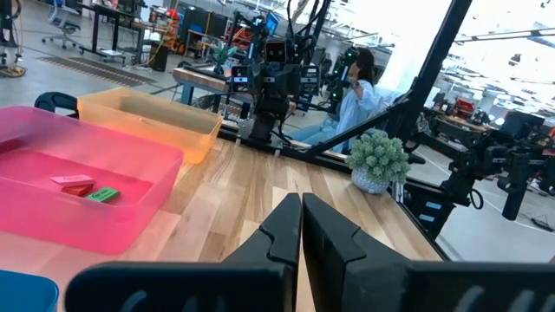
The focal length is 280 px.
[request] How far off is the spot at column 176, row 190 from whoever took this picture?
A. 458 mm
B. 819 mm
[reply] A
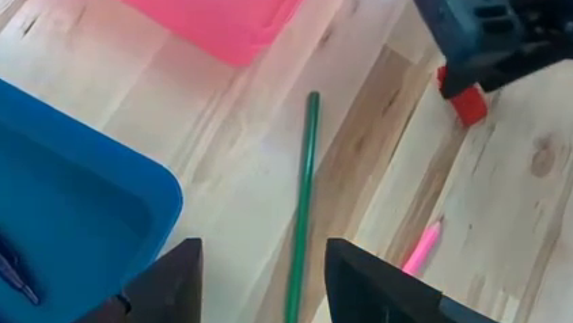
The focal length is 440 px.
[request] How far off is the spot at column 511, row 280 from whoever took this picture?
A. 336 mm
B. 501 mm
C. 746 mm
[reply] A
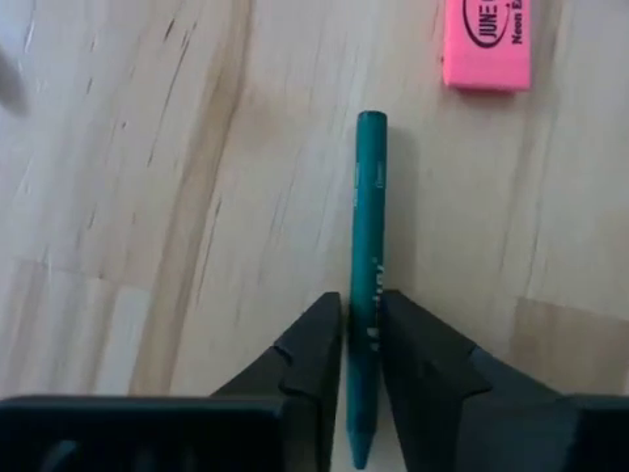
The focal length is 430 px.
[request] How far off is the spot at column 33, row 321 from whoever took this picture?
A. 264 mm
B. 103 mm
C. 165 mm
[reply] B
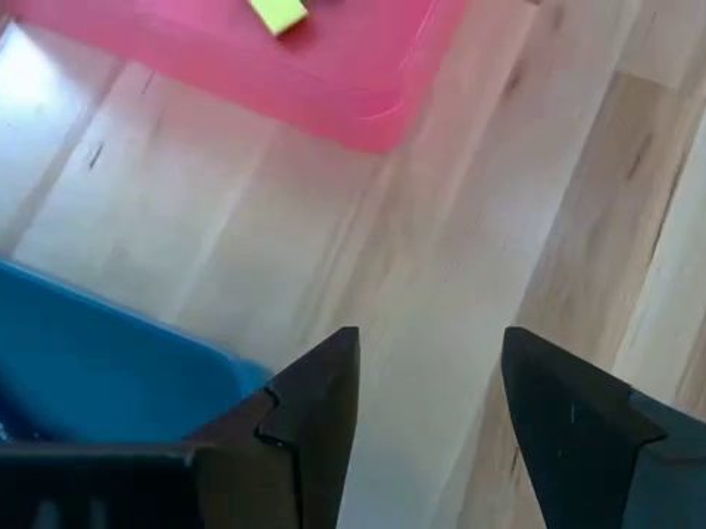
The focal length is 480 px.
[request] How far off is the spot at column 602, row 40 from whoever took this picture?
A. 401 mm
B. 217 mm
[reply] B
